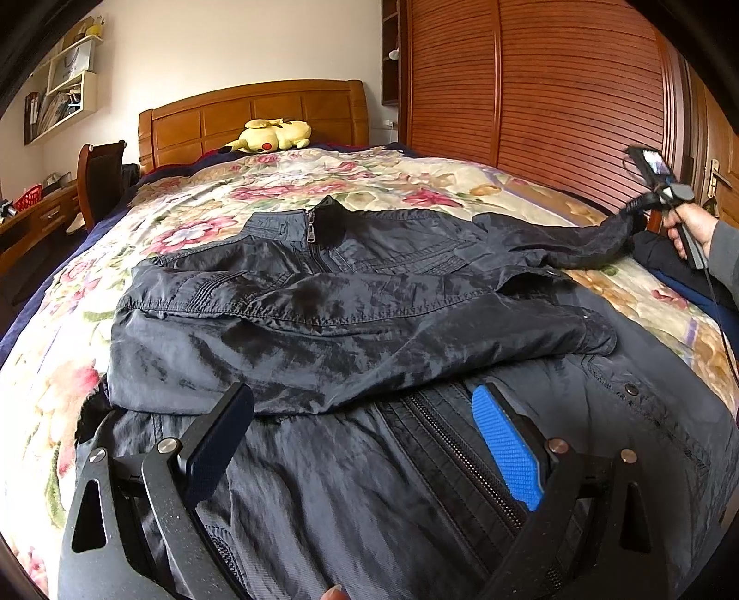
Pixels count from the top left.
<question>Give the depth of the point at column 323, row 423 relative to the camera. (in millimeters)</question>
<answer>164 mm</answer>
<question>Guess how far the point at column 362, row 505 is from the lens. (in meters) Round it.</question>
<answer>0.12 m</answer>
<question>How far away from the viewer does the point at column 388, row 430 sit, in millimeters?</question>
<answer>158 mm</answer>
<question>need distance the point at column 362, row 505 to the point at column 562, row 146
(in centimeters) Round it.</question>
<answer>109 cm</answer>
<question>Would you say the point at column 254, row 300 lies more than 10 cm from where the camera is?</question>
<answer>yes</answer>
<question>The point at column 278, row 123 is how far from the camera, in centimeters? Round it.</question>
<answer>129 cm</answer>
